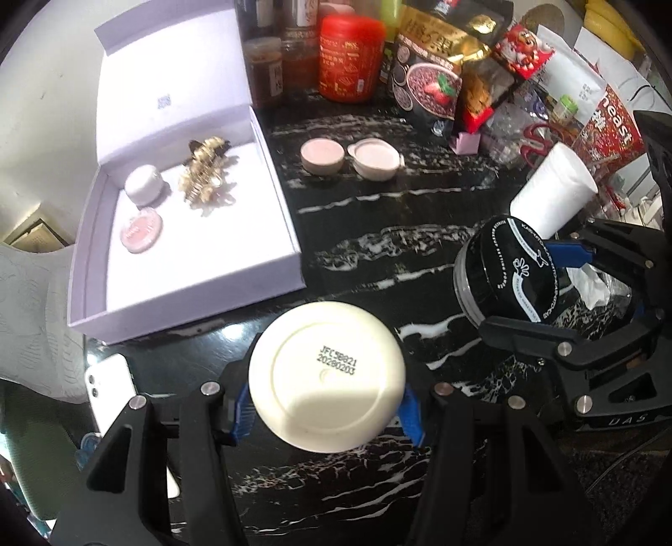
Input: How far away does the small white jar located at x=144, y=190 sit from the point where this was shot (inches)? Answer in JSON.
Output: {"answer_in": 9.0}
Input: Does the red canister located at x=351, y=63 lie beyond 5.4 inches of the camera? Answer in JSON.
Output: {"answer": true}
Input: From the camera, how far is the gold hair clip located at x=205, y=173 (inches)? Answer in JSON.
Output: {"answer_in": 9.5}
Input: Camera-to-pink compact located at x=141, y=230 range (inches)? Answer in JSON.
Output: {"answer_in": 9.0}
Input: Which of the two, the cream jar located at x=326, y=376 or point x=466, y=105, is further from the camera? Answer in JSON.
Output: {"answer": "point x=466, y=105"}
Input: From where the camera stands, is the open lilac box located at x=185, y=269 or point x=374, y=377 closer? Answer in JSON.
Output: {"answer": "point x=374, y=377"}
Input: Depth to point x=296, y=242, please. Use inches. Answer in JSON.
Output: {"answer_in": 7.2}
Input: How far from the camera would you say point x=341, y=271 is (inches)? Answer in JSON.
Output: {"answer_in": 9.5}
